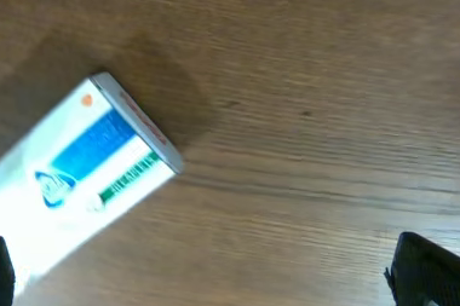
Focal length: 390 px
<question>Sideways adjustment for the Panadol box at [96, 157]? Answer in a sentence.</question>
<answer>Compared with the fingertips, the Panadol box at [96, 157] sits off to the side by 4.3 cm to the left.</answer>
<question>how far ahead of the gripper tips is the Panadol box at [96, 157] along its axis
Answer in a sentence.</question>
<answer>Counting only the direction the gripper points, the Panadol box at [96, 157] is ahead of the jaw tips by 6.3 cm.</answer>
